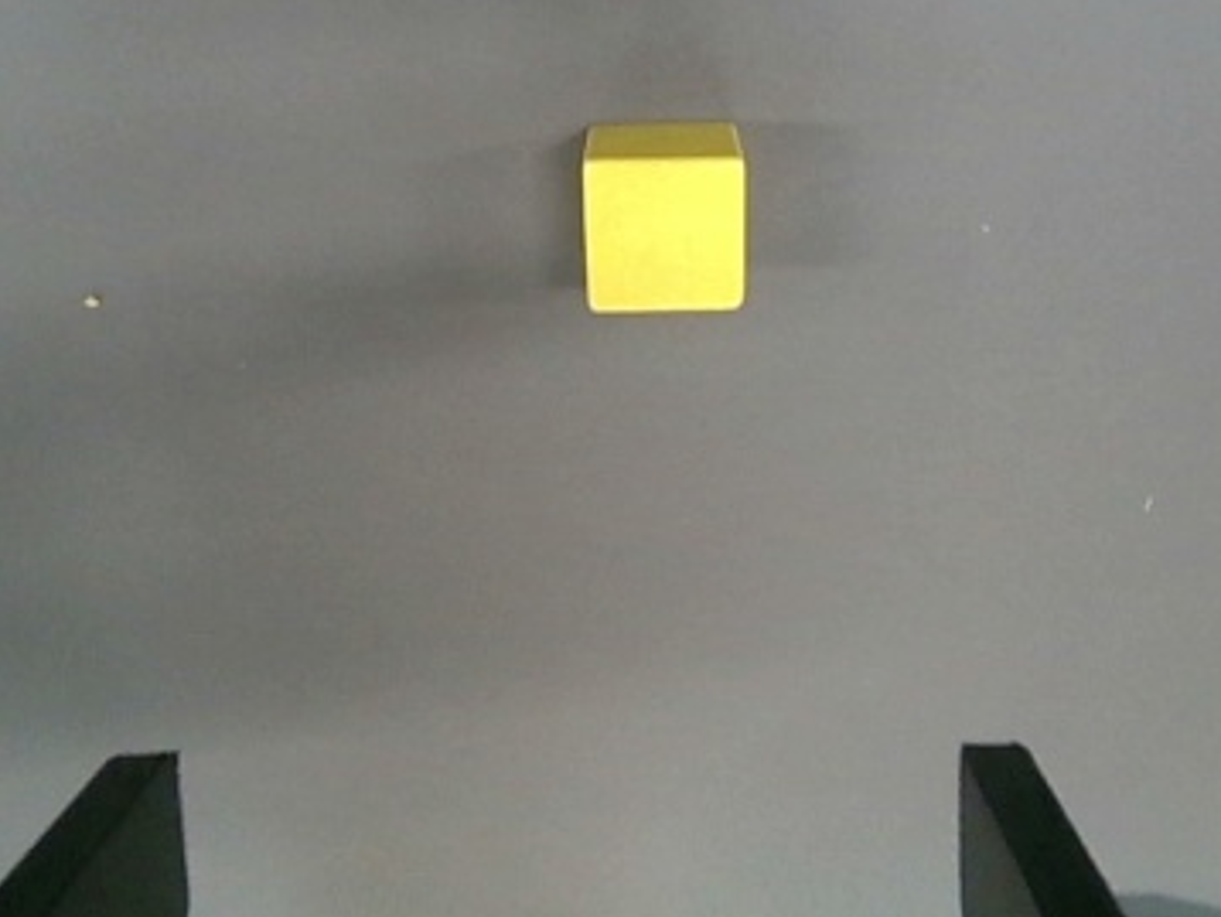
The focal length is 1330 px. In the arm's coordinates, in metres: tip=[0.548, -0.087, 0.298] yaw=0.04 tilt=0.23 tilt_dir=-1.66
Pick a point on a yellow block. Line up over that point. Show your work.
Yellow block: at (666, 213)
Spot straight below the gripper: (638, 201)
Gap right in the picture ≈ 0.009 m
Gap up in the picture ≈ -0.003 m
Picture right, in the arm's axes = (cos(yaw), sin(yaw)) = (cos(0.04), sin(0.04)) = (0.999, 0.040)
Picture up, in the arm's axes = (-sin(yaw), cos(yaw)) = (-0.040, 0.999)
Move = gap right × picture right + gap up × picture up = 0.009 × (0.999, 0.040) + (-0.003) × (-0.040, 0.999) = (0.009, -0.003) m
Target = tip + move = (0.548, -0.087) + (0.009, -0.003) = (0.557, -0.090) m
Distance to move = √(0.009² + (-0.003)²) = 0.009 m
Lined up to begin with (within 0.02 m)? 0.009 < 0.02, so yes
